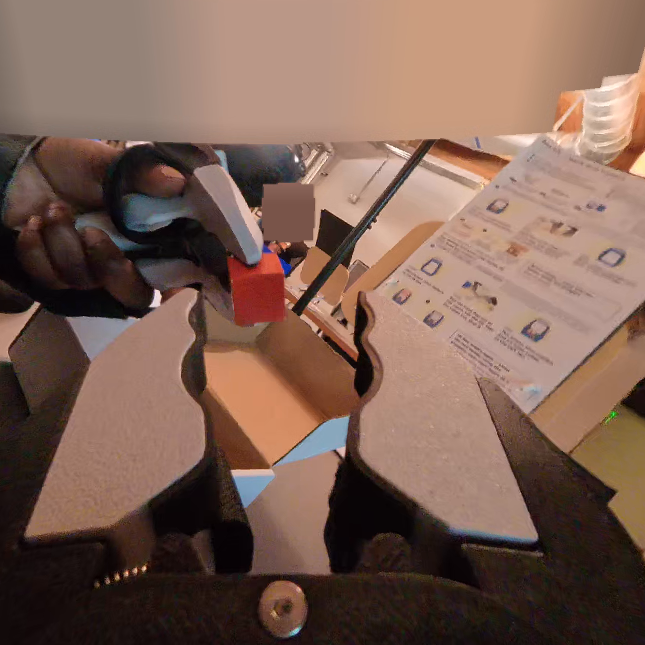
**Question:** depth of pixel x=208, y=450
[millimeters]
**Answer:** 72 mm

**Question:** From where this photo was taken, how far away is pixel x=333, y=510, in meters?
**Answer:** 0.388 m

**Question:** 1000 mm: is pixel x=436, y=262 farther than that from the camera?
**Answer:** no

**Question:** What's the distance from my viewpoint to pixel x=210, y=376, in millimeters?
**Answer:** 327 mm

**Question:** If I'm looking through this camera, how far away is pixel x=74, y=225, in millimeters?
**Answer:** 209 mm

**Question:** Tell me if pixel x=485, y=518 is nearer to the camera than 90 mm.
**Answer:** yes

